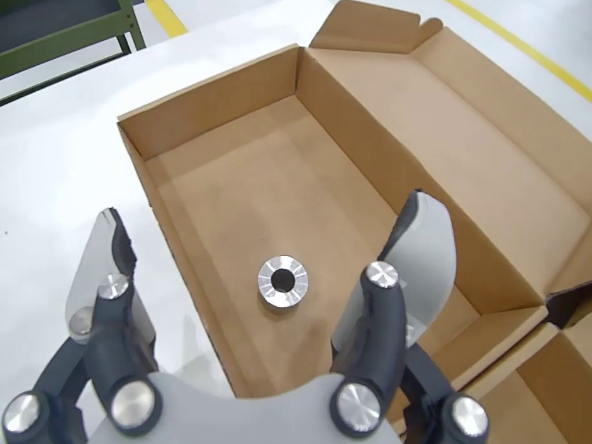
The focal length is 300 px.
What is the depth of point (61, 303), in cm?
28.0
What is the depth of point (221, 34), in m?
0.443
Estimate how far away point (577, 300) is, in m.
0.181
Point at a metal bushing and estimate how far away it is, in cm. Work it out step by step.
Location: (282, 279)
Endpoints: (276, 257), (289, 308)
Span in the image = √((289 − 276)² + (308 − 257)²) = 53 px
Physical span ≈ 3.8 cm
Depth = focal length × physical span / span in the image = 300 × 3.8 / 53 = 21.5 cm
